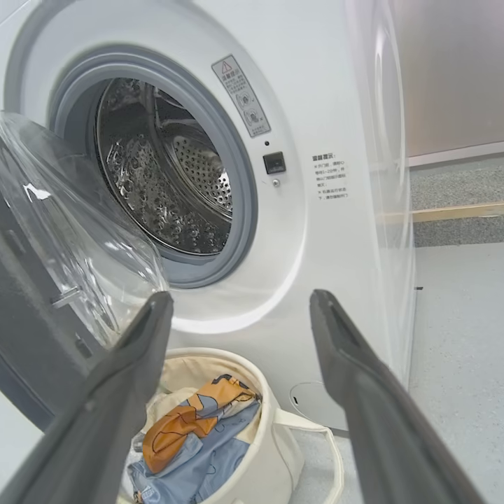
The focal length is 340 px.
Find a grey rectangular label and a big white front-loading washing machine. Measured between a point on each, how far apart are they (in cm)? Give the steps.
Grey rectangular label: at (241, 94), depth ≈ 36.1 cm
Big white front-loading washing machine: at (349, 253), depth ≈ 38.5 cm
Difference across the image ≈ 20.7 cm
Depth difference = 38.5 - 36.1 = 2.4 cm
Distance = √(difference across the image² + depth difference²) = √(20.7² + 2.4²) = 20.8 cm
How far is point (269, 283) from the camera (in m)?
0.49
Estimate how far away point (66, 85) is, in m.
0.45
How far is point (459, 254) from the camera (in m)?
0.94
